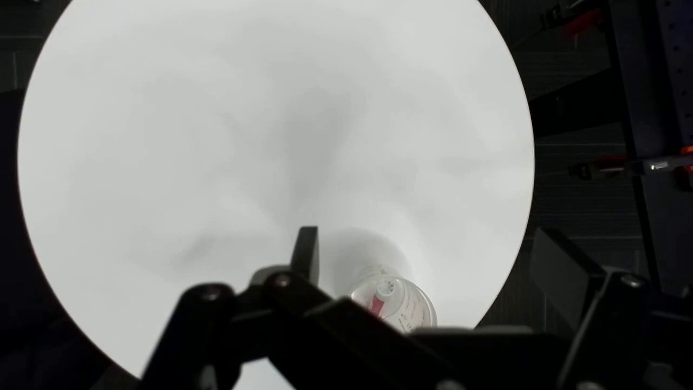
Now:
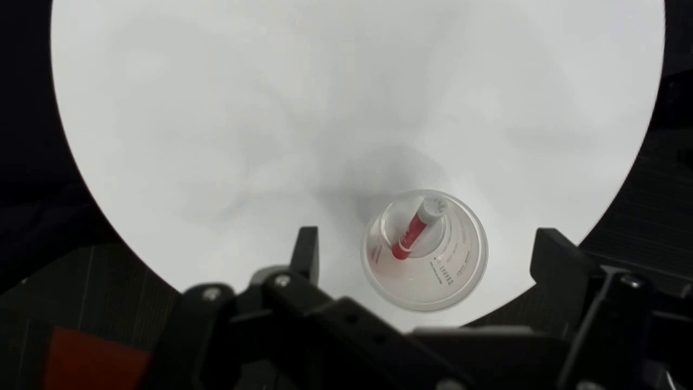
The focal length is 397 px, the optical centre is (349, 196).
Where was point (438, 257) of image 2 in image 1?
[404, 313]
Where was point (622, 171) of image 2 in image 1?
[526, 204]
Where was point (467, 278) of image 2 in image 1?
hidden
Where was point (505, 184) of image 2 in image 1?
[441, 238]
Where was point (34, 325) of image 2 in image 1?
out of view
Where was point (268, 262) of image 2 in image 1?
hidden
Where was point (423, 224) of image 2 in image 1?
[382, 301]
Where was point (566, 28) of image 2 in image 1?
[451, 107]
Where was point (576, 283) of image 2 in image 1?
on the gripper
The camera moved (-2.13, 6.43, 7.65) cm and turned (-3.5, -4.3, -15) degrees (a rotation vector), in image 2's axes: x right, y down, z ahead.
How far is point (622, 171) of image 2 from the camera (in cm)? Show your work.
Match in image 1: (526, 204)
Lens distortion: small
Corrected for the turn = (526, 204) rotated by (3.5, 4.3, 15) degrees = (557, 231)
Shift in x = 557 - 622 = -65 px
Pixels from centre = 557 - 349 = 208 px
Depth = (focal length * move right - pixels from centre * move ahead) / shift = (397 * (-2.13) - 208 * 7.65) / (-65) = (-845.61 - 1591.2) / (-65) = -2436.81 / (-65) = 37.5 cm
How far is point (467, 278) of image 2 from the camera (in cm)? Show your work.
Match in image 1: hidden, so can't triangulate
Depth ~ 29.9 cm
